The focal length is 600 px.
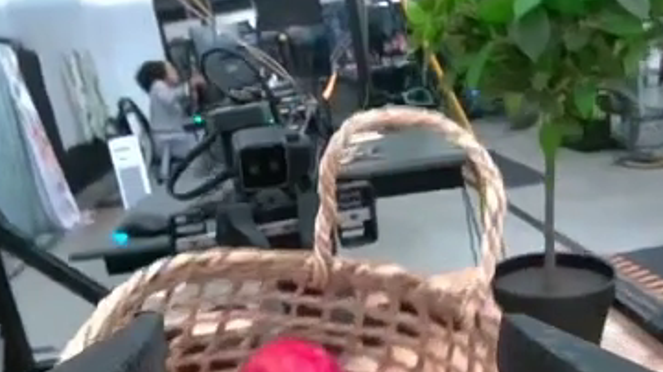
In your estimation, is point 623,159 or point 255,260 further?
point 623,159

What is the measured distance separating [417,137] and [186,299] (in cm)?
88.9

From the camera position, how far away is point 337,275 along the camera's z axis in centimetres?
41.8

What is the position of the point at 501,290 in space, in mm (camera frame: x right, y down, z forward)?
(167, 104, 598)

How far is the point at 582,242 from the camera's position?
3.187 meters

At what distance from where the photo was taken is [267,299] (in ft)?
1.403

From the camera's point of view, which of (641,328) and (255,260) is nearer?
(255,260)

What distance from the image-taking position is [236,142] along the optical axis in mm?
510

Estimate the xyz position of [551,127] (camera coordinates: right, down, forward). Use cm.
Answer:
(19.4, -5.0, 55.1)

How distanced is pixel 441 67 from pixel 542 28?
0.137 meters

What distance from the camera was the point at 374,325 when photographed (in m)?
0.443

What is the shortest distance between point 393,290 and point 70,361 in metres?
0.344

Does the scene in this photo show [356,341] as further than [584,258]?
No

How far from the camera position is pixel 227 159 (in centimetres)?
53.7

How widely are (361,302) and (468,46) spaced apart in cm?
27.5

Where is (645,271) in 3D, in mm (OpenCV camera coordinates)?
(1396, 389, 2743)

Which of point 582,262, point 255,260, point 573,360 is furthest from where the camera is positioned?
point 582,262

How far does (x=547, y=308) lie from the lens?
568 millimetres

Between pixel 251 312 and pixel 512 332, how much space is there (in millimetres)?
346

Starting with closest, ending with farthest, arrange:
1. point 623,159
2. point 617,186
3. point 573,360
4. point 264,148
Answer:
point 573,360, point 264,148, point 617,186, point 623,159

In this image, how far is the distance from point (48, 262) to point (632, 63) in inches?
24.12

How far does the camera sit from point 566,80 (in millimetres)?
518

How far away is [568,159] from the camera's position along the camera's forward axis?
16.185 ft
